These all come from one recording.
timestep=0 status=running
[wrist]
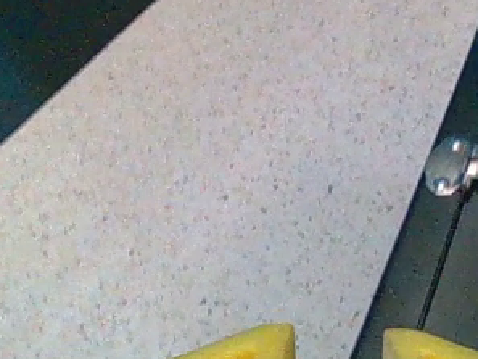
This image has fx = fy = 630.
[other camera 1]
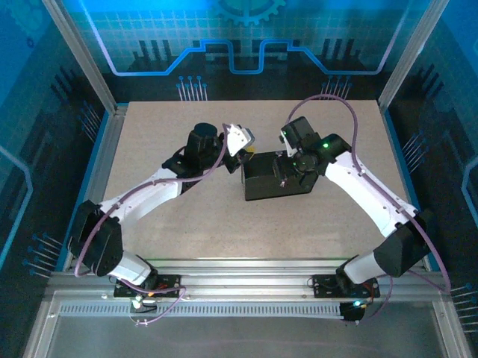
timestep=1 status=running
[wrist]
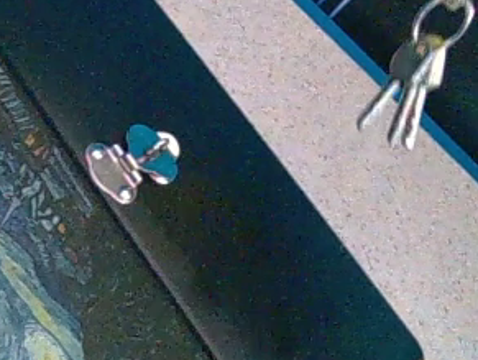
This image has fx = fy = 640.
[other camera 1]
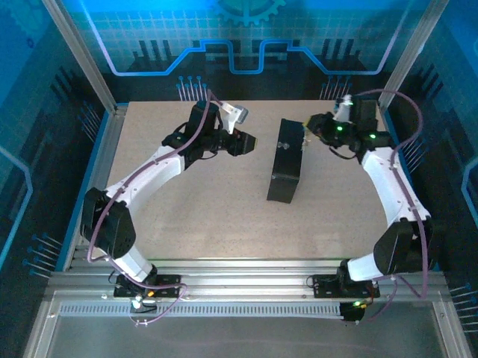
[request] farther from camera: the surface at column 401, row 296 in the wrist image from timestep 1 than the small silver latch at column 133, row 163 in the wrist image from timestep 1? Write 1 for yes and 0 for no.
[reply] 1
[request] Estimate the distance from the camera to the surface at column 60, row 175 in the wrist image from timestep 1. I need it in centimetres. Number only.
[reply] 21.0
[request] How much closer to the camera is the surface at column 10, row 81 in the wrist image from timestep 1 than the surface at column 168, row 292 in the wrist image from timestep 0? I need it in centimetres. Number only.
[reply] 20.1
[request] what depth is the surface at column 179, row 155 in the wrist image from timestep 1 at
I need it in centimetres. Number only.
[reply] 22.8
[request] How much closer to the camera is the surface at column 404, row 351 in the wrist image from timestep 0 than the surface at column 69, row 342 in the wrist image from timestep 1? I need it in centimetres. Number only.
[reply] 16.0
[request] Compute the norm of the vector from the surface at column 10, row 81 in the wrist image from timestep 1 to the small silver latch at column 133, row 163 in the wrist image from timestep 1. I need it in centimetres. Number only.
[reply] 5.1
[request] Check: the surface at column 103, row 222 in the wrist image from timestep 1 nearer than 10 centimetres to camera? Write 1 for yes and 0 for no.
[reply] 0
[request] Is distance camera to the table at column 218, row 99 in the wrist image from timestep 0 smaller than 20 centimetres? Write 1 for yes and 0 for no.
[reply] 0
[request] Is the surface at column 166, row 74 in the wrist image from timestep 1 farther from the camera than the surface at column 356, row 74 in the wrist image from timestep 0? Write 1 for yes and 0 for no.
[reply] 0
